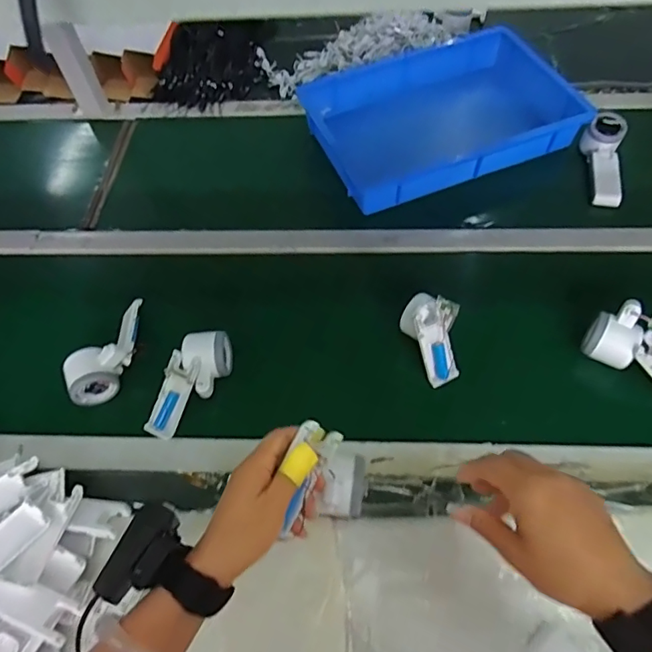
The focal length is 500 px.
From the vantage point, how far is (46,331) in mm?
810

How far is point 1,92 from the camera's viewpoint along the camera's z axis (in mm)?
1034

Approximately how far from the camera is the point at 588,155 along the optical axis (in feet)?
2.71

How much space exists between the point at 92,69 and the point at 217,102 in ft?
0.78

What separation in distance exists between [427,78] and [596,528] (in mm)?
866

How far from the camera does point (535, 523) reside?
321 millimetres

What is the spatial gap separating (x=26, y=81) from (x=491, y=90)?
94.6 cm

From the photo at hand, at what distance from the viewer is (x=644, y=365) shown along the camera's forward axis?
59.6 centimetres

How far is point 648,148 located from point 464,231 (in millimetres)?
388

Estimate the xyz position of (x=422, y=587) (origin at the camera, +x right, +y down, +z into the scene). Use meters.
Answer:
(0.099, 0.269, 0.513)

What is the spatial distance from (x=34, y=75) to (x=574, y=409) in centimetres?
118.8

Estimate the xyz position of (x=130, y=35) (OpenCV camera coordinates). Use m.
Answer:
(-0.380, -0.566, 0.971)

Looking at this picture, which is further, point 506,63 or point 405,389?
point 506,63

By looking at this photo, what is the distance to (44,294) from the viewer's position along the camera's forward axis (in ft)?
2.65

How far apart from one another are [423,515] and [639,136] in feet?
2.54

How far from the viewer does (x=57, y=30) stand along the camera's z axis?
862 mm

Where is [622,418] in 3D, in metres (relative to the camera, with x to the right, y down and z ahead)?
(0.378, 0.118, 0.635)

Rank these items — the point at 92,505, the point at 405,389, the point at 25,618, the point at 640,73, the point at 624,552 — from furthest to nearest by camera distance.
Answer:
1. the point at 640,73
2. the point at 405,389
3. the point at 92,505
4. the point at 25,618
5. the point at 624,552

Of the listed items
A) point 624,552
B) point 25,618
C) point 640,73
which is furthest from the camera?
point 640,73

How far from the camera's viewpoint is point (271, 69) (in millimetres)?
1019

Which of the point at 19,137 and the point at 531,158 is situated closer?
the point at 531,158

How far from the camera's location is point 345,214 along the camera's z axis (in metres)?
0.81

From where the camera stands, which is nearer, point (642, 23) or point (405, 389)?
point (405, 389)
